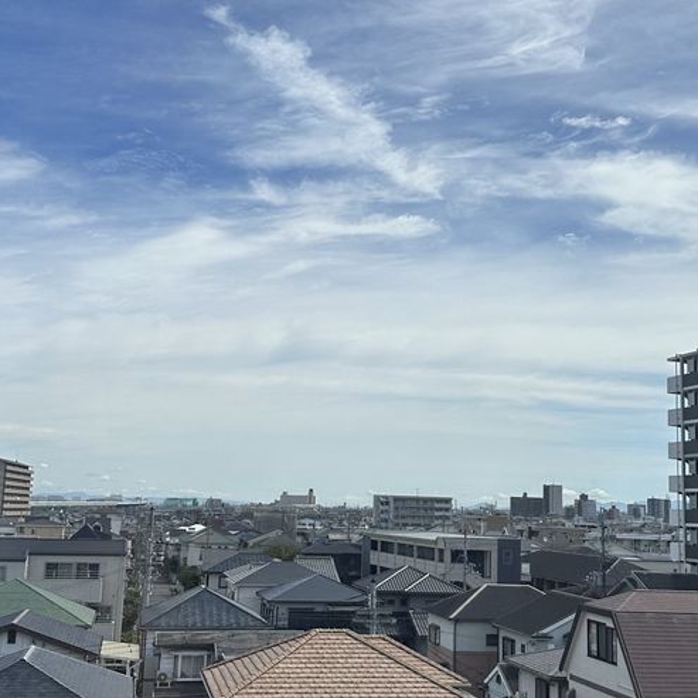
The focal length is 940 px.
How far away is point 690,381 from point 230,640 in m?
49.7

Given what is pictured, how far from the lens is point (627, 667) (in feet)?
82.4

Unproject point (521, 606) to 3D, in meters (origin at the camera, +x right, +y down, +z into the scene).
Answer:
(8.34, 12.44, 44.94)

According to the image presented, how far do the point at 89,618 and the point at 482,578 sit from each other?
134 feet

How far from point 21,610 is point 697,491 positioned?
54603 mm

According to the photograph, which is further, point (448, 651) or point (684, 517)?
point (684, 517)

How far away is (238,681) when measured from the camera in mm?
20650

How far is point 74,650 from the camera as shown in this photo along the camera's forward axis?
103ft

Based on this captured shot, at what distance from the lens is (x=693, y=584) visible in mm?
52713

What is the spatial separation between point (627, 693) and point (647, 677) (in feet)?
3.13

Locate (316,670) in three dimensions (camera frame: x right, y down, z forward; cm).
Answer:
(-71, 708, 2068)

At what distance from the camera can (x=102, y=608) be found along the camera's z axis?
5447cm

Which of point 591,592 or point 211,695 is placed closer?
point 211,695

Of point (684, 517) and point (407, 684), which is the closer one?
point (407, 684)

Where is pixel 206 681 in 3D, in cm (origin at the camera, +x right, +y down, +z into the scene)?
(-335, 782, 2215)

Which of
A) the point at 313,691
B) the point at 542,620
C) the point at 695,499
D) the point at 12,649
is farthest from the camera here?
the point at 695,499

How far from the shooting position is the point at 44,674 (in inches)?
824

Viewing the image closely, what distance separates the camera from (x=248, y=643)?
1496 inches

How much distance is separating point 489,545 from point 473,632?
3302 cm

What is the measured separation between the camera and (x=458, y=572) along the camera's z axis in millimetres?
76801

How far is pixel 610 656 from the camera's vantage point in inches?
1048

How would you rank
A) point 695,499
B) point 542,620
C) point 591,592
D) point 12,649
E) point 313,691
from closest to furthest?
1. point 313,691
2. point 12,649
3. point 542,620
4. point 591,592
5. point 695,499

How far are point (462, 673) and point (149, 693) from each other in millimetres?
16404
